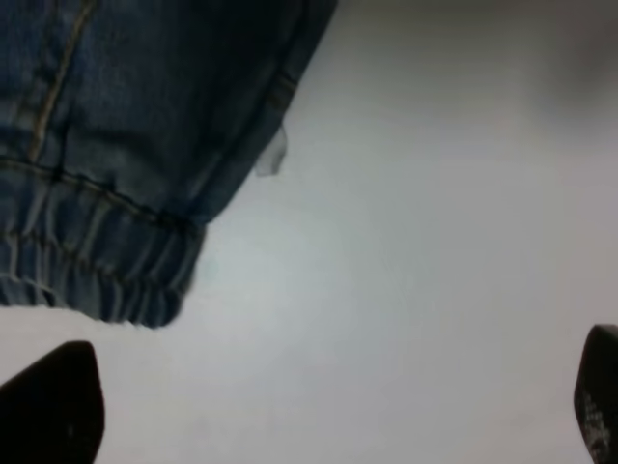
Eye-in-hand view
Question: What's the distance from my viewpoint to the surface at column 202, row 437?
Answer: 22.5 centimetres

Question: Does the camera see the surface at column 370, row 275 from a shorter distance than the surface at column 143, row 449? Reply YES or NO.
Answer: YES

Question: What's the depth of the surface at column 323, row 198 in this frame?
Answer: 18.9 centimetres

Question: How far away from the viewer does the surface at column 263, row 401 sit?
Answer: 21.6 centimetres

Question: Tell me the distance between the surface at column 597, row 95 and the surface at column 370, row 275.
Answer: 8.6 centimetres

